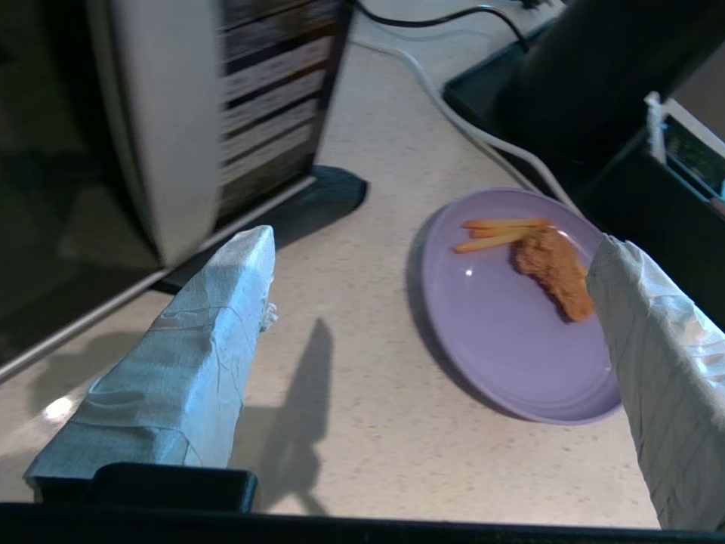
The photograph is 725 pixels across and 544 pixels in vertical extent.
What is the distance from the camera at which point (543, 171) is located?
1.436 feet

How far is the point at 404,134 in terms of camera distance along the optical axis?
45.6cm

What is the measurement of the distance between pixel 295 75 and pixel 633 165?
0.305m

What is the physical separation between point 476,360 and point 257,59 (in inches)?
9.72

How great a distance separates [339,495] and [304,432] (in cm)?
4.2

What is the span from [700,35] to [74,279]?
1.450 ft

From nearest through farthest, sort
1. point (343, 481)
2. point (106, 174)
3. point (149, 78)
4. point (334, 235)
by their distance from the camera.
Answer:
point (149, 78)
point (106, 174)
point (343, 481)
point (334, 235)

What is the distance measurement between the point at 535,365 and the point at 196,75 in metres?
0.311

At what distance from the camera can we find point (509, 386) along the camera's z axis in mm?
349

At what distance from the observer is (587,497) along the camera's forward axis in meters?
0.329

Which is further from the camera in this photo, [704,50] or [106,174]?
[704,50]

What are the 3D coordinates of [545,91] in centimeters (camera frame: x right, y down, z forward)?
(16.9, -16.7, 44.0)

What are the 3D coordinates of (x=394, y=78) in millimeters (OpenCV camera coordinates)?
(33, -197, 492)

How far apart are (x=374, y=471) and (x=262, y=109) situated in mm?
220

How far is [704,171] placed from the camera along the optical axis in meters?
0.425

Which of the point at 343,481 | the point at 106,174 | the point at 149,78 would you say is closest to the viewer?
the point at 149,78

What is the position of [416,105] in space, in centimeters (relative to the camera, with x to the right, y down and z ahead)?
(5.4, -16.5, 48.0)

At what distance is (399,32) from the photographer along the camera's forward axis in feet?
1.744

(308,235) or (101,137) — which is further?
(308,235)

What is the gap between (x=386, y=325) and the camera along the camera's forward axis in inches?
13.88

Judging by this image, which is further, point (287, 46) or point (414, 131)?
point (414, 131)

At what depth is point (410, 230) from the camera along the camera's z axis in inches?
15.80

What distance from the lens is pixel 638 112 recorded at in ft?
1.333
